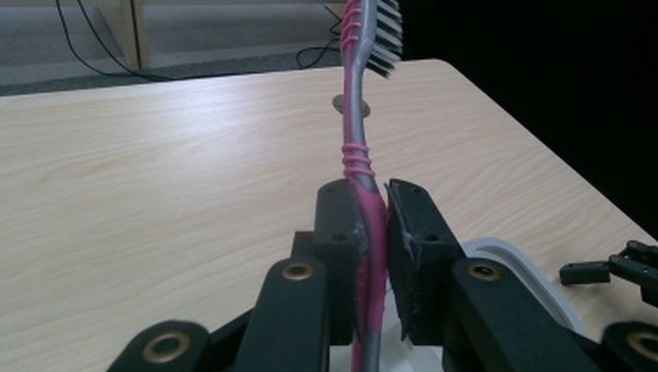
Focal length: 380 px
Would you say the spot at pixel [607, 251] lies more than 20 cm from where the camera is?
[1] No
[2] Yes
[2] Yes
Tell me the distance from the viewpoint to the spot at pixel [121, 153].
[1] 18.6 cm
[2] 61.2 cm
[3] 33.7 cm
[3] 33.7 cm
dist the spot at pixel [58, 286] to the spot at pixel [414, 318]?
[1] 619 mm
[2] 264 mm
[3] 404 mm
[2] 264 mm
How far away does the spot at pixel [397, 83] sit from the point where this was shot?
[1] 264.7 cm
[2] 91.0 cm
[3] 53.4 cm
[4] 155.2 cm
[3] 53.4 cm
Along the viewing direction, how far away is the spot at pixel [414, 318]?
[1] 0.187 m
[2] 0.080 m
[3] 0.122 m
[2] 0.080 m
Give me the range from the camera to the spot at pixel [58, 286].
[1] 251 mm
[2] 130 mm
[1] 251 mm
